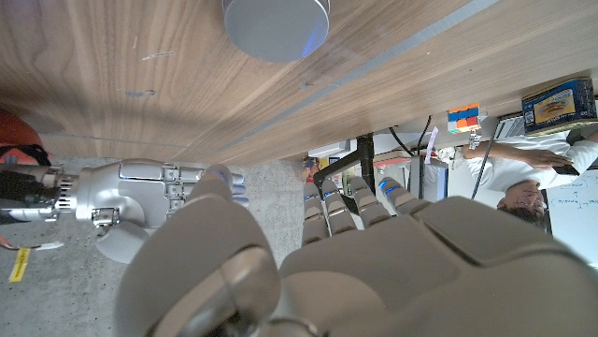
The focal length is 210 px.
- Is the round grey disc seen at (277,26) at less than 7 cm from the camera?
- No
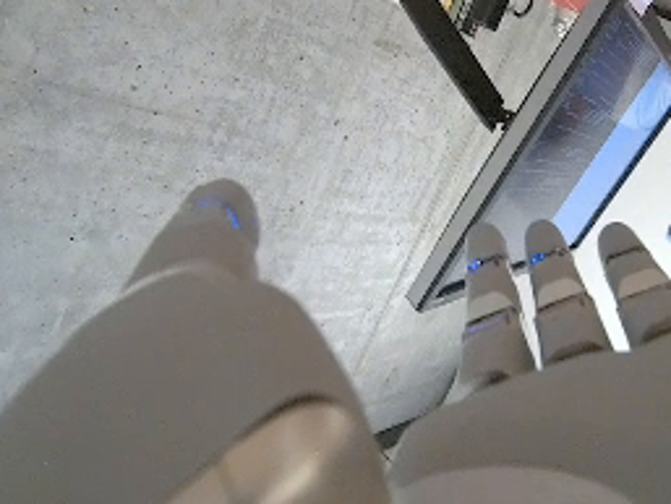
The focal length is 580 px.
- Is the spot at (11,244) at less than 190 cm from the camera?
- Yes
